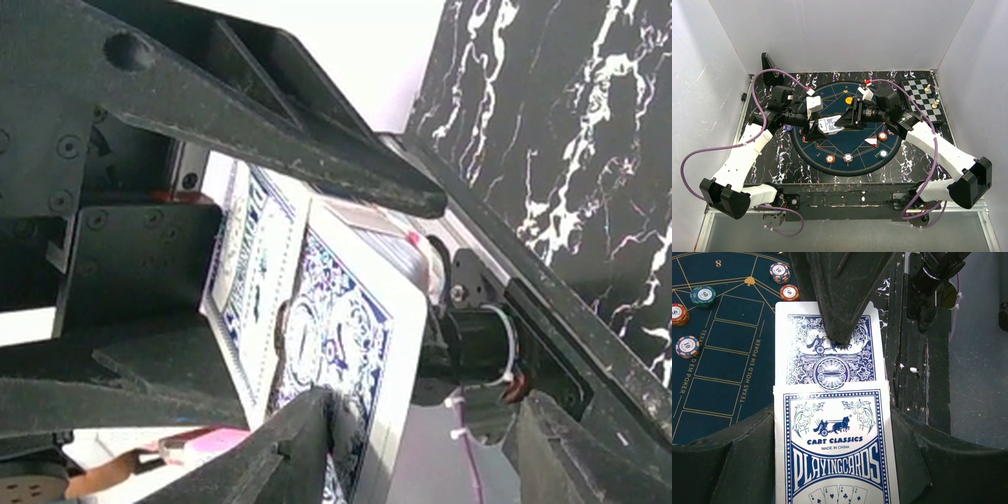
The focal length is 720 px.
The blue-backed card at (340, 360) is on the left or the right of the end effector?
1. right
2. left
2.
